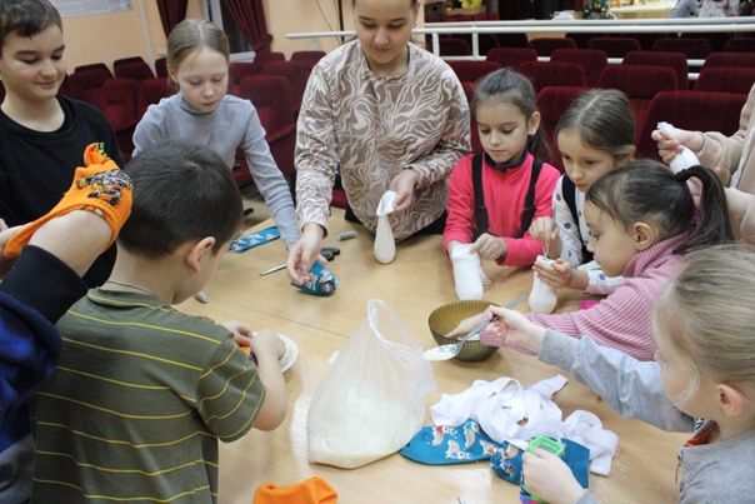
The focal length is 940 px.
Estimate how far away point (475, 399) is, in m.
1.503
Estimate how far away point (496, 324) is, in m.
1.574
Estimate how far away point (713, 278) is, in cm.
122.2
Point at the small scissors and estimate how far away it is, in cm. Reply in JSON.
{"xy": [323, 253], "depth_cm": 212.0}
